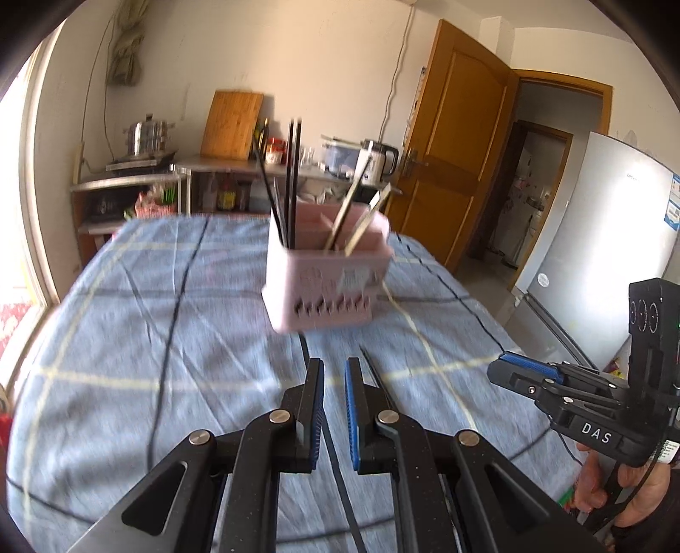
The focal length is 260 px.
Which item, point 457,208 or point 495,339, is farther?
point 457,208

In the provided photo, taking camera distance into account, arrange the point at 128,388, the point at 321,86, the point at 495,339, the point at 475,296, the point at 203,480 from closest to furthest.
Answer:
the point at 203,480 < the point at 128,388 < the point at 495,339 < the point at 321,86 < the point at 475,296

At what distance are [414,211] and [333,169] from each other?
0.568m

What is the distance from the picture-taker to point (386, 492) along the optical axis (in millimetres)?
181

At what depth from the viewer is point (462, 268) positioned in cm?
263.8

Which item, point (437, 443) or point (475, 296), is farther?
point (475, 296)

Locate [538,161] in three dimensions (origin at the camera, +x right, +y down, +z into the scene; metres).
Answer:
(2.692, -1.816, 2.341)

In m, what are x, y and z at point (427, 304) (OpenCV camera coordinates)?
(0.160, 0.012, 0.444)

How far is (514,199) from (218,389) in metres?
3.877

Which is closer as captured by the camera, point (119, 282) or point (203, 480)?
point (203, 480)

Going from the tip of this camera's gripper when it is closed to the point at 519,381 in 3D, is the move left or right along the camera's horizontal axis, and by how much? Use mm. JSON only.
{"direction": "right", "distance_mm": 123}

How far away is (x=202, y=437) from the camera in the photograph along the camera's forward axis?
0.065 m

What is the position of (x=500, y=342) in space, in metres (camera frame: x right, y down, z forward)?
(0.289, 0.078, 0.395)

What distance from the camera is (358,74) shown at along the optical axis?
1.214 meters

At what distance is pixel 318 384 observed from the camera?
3.97 inches

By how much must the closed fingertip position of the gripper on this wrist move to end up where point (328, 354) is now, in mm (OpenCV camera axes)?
(-9, 33, 174)

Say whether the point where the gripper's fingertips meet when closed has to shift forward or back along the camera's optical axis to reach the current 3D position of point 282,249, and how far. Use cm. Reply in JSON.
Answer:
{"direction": "forward", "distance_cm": 13.6}

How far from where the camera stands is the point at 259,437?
0.222 ft

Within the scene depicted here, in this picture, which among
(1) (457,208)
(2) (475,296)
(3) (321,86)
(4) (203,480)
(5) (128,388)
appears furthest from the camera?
(2) (475,296)

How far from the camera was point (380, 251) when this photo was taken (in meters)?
0.347

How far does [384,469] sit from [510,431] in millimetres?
300

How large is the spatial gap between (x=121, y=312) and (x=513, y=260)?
436.9 centimetres

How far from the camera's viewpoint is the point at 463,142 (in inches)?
51.75

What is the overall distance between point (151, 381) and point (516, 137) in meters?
3.682

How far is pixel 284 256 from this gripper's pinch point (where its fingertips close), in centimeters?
16.5

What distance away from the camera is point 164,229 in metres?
0.461

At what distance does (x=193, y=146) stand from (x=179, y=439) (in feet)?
5.475
